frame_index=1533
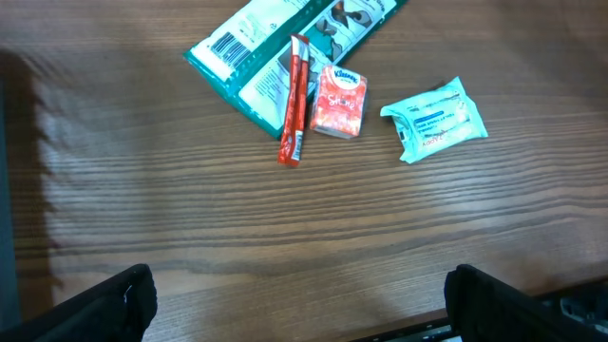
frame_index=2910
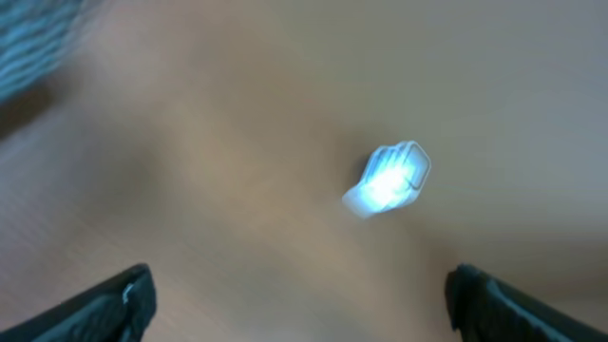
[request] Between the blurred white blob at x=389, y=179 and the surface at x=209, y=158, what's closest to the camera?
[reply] The surface at x=209, y=158.
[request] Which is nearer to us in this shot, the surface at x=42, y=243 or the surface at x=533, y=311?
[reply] The surface at x=533, y=311.
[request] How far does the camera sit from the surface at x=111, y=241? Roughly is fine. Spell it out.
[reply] Three hundred two millimetres.
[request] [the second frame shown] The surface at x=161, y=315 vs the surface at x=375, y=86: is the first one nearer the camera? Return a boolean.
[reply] True
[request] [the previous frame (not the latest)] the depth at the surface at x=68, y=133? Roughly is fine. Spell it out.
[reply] Three hundred eighteen millimetres.
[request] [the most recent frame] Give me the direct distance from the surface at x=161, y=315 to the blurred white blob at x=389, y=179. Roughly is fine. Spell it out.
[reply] Four hundred sixty-three millimetres.
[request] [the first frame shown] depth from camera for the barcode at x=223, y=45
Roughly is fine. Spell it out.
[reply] Three hundred forty-four millimetres.
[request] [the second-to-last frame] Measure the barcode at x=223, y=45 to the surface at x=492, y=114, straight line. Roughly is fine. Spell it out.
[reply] Three hundred fifty-eight millimetres.
